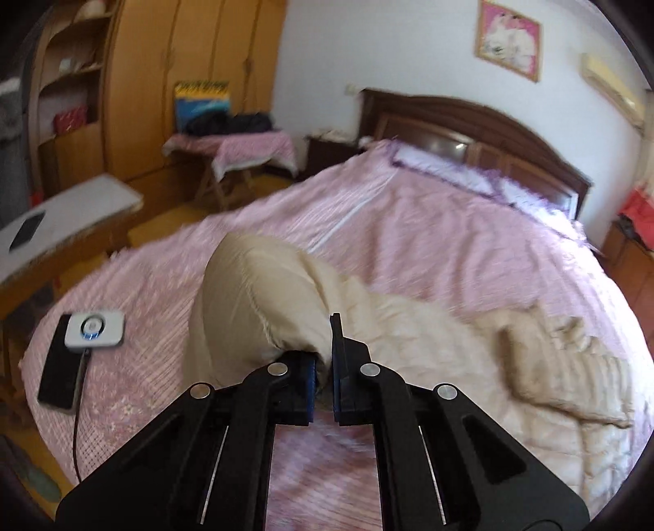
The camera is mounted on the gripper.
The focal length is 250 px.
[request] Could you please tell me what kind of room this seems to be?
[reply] A bedroom
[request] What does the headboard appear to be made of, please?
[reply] The headboard appears to be made of dark brown wood.
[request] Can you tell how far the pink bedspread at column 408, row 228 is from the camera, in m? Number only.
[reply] 0.63
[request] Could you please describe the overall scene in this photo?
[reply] A black two-jawed gripper reaches over a bed, where a beige quilted item lies on a pink cover. A phone and a small white device with a round display rest near the left edge of the bed. Wooden cupboards, small tables and a framed picture on a white wall can be seen in the background.
